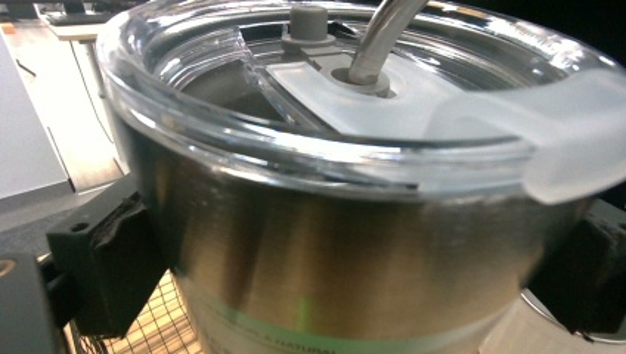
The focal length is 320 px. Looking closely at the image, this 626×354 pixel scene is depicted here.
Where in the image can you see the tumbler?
(355, 244)

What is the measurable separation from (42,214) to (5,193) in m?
0.167

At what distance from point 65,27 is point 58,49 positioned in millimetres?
2205

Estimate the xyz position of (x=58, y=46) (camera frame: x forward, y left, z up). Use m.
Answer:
(2.887, 2.314, 1.190)

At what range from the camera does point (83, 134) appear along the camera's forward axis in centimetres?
210.7

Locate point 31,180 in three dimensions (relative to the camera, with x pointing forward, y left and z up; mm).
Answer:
(1473, 1304, -16)

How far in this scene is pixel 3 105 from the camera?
128.7 cm

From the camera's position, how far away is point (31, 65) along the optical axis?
8.838 ft

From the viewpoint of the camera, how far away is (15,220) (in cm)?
140.7

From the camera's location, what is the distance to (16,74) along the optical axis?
1.276m

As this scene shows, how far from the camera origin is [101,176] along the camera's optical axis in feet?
5.671

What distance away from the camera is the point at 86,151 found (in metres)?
1.939

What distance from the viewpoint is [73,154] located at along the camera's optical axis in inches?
74.69
